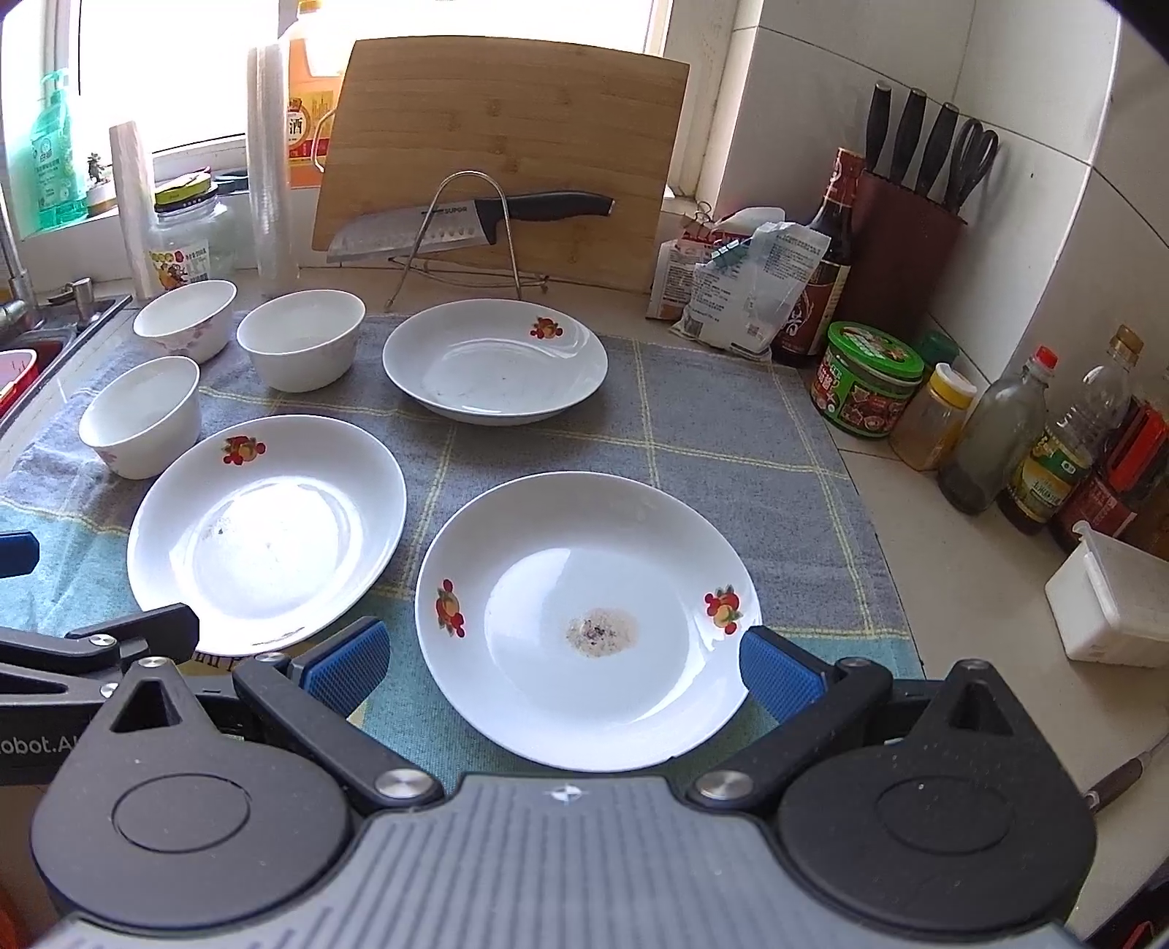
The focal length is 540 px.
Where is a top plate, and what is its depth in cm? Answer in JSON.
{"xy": [476, 360], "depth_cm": 45.1}
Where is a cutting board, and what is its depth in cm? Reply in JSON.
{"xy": [533, 113], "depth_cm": 42.6}
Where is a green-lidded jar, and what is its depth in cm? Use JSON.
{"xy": [866, 380], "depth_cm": 42.7}
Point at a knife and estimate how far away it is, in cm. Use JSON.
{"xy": [460, 222], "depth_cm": 46.8}
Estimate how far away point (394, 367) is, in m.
0.40
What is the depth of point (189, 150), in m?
0.54
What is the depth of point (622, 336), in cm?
52.8
